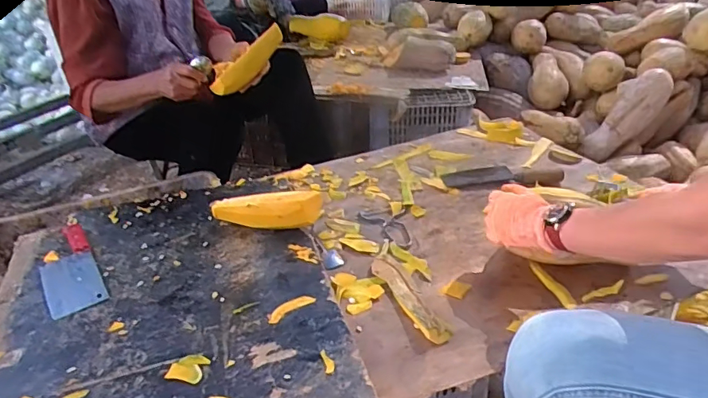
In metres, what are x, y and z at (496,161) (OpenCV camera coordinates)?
(0.329, -0.085, 1.156)

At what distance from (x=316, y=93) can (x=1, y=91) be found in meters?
1.160

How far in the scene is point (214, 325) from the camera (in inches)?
28.35

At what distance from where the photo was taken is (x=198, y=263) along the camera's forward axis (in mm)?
859

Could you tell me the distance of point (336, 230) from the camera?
944mm

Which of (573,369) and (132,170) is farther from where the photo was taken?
(132,170)

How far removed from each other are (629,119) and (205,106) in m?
1.257

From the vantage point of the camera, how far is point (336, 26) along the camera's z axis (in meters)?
2.079

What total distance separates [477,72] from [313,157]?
67.9cm

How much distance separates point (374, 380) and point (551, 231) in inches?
12.41

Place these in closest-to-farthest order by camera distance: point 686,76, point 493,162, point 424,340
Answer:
point 424,340 → point 493,162 → point 686,76

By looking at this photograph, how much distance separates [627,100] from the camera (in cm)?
154.9

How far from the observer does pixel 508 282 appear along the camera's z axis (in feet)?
2.682

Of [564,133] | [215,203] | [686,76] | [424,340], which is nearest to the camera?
[424,340]

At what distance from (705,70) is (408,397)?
1.765m

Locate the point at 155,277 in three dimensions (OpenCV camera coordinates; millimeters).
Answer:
(-325, 128, 820)

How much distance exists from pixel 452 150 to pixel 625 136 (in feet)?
2.280

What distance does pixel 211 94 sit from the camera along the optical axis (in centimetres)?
111.0

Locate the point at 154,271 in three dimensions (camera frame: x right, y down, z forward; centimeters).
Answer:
(-33.3, 12.0, 83.7)

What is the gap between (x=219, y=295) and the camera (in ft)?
2.542

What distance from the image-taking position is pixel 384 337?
2.322 feet

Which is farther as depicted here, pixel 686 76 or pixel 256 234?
pixel 686 76

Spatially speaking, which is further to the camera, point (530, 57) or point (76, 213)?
point (530, 57)
